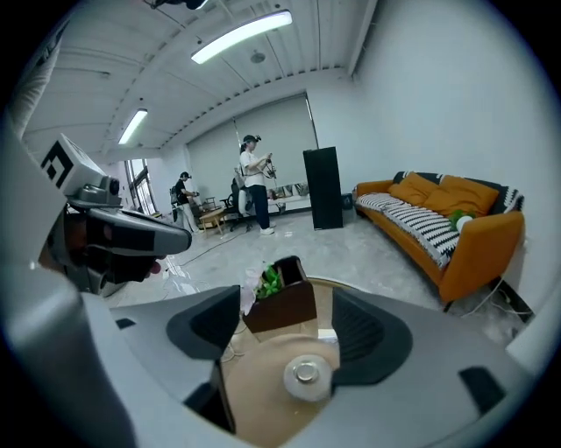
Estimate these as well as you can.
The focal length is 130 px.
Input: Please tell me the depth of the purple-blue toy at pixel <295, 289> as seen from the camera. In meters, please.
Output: Not found
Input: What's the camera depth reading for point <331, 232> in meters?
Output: 1.71
